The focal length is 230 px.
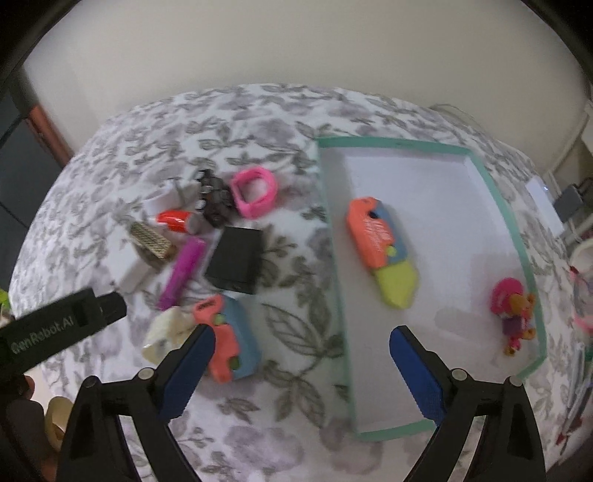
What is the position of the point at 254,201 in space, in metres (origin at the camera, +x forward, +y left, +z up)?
(0.215, 0.046, 0.058)

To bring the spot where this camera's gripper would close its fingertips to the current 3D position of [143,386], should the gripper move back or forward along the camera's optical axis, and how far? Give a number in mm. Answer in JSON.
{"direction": "back", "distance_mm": 73}

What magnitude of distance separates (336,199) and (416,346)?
17.6 cm

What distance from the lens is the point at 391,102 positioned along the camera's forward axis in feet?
1.051

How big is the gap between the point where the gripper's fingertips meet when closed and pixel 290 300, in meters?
0.063

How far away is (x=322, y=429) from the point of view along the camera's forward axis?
5.71 inches

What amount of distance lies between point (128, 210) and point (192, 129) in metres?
0.177

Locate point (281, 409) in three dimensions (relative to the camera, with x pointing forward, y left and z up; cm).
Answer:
(15.4, 1.5, -11.8)

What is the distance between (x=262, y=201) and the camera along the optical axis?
0.221 m

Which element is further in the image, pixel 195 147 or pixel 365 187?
pixel 195 147

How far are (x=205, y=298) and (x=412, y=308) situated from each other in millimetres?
186

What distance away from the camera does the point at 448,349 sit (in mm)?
161

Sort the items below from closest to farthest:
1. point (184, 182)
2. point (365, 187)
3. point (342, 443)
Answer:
point (342, 443)
point (365, 187)
point (184, 182)

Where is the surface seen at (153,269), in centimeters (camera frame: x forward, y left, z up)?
(20.9, 15.9, -0.9)

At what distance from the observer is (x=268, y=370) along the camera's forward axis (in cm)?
16.8

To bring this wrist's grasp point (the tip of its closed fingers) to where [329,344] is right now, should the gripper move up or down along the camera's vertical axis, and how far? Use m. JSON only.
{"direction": "down", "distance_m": 0.030}

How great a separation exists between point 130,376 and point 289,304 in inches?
7.28

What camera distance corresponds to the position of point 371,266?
182 mm

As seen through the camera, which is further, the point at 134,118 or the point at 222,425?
the point at 134,118

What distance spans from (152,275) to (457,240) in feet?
1.074

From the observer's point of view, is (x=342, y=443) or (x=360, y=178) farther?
(x=360, y=178)

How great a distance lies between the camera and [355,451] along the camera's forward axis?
13.4 cm

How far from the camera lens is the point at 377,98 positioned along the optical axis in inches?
12.85

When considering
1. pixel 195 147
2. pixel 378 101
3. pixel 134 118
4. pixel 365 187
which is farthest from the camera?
pixel 134 118

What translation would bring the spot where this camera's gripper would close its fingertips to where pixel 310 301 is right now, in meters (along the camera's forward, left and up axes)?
(0.061, -0.007, 0.003)

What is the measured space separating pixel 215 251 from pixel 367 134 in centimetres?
25.4

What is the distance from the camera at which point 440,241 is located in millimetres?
203
